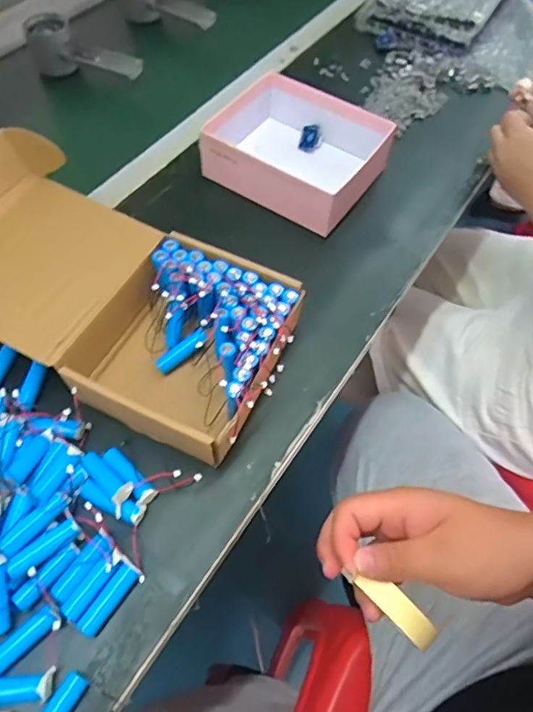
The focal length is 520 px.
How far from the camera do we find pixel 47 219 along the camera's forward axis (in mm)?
461

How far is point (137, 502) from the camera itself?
390mm

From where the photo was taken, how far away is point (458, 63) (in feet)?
2.308

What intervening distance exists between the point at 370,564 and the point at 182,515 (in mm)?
146

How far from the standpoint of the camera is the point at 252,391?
39.5 centimetres

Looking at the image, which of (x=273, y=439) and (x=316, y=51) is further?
(x=316, y=51)

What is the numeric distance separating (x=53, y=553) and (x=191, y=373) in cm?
17.3

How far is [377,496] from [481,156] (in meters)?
0.460

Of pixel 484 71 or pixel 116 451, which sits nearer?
pixel 116 451

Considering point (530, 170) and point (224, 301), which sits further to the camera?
point (530, 170)

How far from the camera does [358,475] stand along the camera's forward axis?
0.606 metres

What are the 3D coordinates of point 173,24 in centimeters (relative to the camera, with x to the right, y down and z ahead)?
(-14.0, -49.8, 78.5)

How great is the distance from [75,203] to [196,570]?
1.107 feet

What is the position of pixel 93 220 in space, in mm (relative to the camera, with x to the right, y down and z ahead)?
(-158, -123, 475)

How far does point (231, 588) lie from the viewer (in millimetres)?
962

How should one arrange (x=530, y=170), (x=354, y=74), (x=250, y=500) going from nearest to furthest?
(x=250, y=500), (x=530, y=170), (x=354, y=74)

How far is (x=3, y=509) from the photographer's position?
370 millimetres

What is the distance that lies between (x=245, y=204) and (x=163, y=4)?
39.6 centimetres

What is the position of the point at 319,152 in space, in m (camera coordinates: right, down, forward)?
(0.062, -0.239, 0.614)

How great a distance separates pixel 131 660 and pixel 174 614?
38mm

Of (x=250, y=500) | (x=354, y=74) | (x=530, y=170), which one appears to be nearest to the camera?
(x=250, y=500)

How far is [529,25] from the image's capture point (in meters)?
0.751

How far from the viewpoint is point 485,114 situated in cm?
67.1
